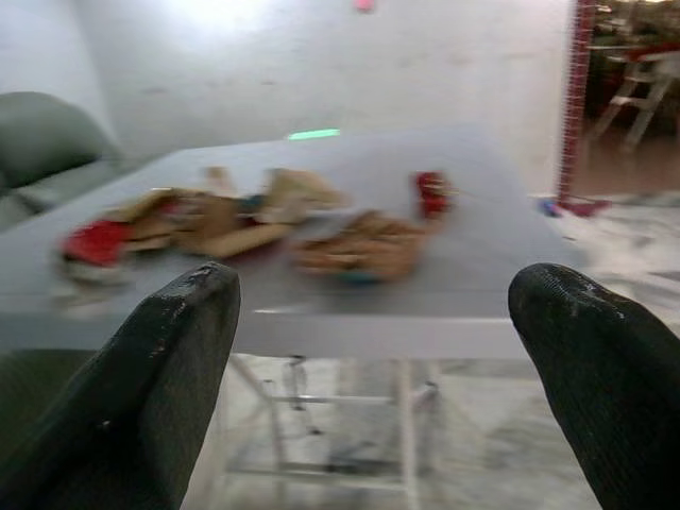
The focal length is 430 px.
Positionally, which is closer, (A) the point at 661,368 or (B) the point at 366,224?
(A) the point at 661,368

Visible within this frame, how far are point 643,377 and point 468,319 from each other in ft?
0.804

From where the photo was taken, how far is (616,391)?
67mm

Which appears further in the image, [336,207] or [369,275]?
[336,207]

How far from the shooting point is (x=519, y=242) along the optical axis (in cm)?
39.8

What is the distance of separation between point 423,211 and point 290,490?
78.4 cm

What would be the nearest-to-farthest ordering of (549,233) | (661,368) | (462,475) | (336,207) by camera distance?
(661,368) → (549,233) → (336,207) → (462,475)

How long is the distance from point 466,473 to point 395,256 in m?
0.817

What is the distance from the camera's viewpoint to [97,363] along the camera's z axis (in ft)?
0.206

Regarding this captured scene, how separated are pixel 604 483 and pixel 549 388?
0.063 feet

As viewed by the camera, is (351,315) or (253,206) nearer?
(351,315)

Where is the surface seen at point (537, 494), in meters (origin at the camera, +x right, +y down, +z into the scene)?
(0.409, 0.507, 0.889)

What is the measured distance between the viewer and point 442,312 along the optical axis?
31.1cm

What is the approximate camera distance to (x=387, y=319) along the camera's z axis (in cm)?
31.3

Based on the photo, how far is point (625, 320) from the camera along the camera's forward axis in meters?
0.070

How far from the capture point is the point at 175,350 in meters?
0.065

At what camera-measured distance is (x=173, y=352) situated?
0.211ft

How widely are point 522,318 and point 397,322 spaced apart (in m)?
0.218

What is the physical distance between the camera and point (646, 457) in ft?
0.205

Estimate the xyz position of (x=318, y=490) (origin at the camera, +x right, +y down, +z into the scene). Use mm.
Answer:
(-48, 539, 961)

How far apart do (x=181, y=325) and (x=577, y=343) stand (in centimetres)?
6.8

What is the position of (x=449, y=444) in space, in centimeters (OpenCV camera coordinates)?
(26.4, 46.7, 102.8)

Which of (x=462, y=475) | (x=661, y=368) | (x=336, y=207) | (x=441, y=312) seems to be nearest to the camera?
(x=661, y=368)
